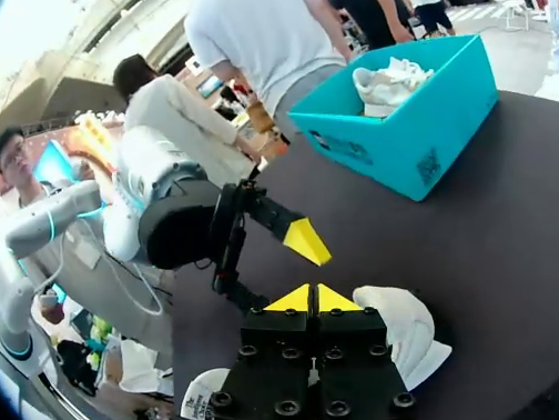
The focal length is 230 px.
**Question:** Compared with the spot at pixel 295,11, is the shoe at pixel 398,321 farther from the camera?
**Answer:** no

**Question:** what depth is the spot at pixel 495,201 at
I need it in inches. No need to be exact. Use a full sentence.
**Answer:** Along the camera's viewing axis, the spot at pixel 495,201 is 8 inches out.

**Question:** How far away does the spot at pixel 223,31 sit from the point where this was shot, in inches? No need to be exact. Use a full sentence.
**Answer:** The distance between the lens and the spot at pixel 223,31 is 25 inches.

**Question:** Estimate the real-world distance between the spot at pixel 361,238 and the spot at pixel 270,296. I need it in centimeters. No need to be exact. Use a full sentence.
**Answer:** Measured point to point, the spot at pixel 361,238 and the spot at pixel 270,296 are 19 centimeters apart.

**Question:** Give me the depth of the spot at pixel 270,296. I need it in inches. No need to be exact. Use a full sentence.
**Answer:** From where the picture was taken, the spot at pixel 270,296 is about 15 inches away.

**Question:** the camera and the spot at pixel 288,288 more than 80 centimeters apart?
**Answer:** no

